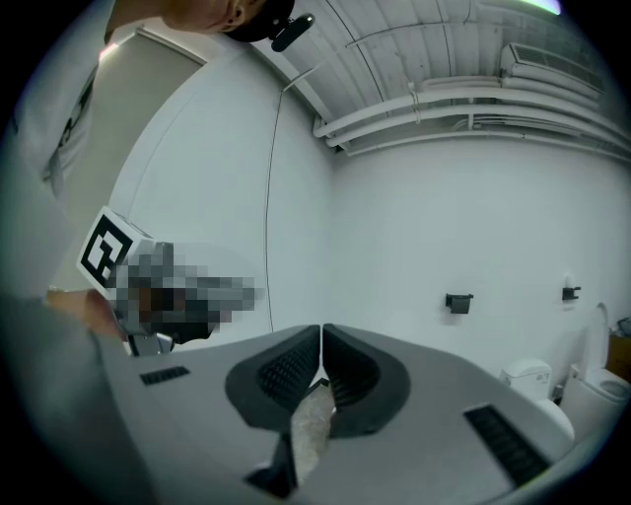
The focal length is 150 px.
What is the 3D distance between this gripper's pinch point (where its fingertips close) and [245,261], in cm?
73.8

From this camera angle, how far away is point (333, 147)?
1.612m

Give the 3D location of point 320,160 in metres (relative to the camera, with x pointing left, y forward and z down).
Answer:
(0.001, 1.361, -0.904)

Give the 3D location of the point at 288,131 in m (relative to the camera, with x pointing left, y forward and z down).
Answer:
(0.258, 0.984, -0.942)

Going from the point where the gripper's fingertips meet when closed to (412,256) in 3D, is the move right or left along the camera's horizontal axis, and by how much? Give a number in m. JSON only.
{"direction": "right", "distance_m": 0.728}

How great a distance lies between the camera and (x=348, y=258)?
1355 mm

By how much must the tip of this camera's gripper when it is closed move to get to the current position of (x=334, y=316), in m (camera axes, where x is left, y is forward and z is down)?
(-0.137, 1.227, 0.567)

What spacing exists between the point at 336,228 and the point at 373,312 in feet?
2.791

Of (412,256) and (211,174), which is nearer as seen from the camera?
(211,174)

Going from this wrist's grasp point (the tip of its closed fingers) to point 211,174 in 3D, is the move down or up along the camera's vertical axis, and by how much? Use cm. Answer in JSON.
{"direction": "up", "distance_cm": 41.5}

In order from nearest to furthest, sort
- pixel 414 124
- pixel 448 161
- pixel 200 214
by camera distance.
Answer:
1. pixel 200 214
2. pixel 448 161
3. pixel 414 124

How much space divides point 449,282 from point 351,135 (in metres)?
1.521

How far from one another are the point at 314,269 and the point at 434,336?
109.8 cm

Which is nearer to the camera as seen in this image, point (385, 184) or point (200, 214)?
point (200, 214)

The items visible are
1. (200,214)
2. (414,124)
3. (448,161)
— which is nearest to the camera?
(200,214)

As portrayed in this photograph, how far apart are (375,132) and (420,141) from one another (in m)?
0.529

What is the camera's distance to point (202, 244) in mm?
551

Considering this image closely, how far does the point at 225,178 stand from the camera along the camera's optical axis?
62.7cm

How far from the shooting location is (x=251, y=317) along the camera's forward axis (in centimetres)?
73.8

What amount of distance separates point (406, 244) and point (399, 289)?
0.367m

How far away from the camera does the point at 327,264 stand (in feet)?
4.665

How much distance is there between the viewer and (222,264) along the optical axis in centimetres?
62.7

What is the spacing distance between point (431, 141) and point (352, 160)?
85.1cm

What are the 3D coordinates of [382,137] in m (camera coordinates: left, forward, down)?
(-0.670, 1.339, -1.239)

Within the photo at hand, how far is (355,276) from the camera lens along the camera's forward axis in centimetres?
129.4

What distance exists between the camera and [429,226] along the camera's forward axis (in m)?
1.020
